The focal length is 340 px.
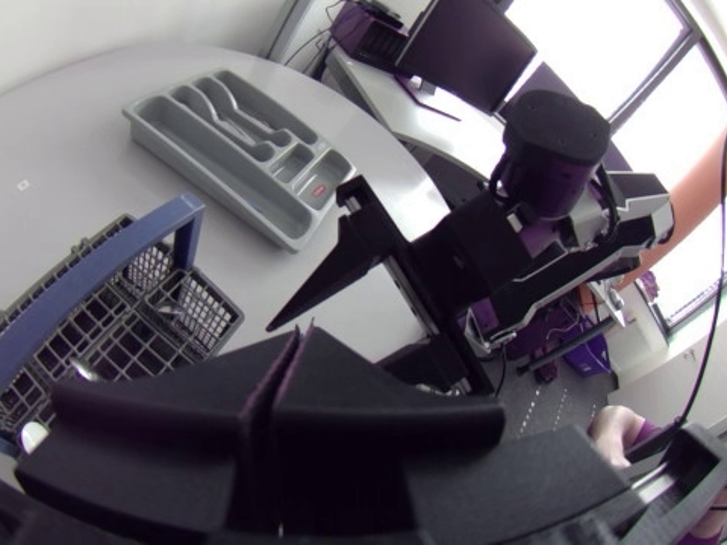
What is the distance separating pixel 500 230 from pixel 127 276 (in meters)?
0.270

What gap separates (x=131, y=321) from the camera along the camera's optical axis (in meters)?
0.214

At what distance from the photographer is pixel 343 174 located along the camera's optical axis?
660 mm

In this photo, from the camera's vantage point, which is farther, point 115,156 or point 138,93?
point 138,93

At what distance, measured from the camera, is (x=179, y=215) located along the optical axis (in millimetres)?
186

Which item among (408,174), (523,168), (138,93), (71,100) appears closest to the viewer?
(523,168)

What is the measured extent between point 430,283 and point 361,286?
1.153 feet

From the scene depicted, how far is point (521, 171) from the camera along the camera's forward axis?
17.6 centimetres

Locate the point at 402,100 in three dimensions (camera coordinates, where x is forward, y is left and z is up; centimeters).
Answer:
(119.0, -16.3, 64.9)

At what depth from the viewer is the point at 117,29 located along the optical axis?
1.563ft

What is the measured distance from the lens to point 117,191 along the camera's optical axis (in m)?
0.374

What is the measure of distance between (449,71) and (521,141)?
130.7 centimetres

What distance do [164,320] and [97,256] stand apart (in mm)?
107

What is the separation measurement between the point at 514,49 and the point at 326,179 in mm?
1237

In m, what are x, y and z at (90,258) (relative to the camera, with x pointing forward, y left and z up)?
(0.133, 0.136, 0.005)

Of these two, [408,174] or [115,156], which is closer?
[115,156]

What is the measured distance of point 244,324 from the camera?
1.305ft

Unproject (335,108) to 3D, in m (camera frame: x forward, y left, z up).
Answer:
(0.844, 0.067, 0.440)

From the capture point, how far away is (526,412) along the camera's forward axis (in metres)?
1.754

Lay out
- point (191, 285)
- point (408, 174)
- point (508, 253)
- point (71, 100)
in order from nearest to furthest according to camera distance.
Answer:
point (508, 253), point (191, 285), point (71, 100), point (408, 174)

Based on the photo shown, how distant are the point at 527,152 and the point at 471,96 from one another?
4.834 feet

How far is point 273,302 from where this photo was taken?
0.439m

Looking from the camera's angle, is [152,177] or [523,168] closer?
[523,168]
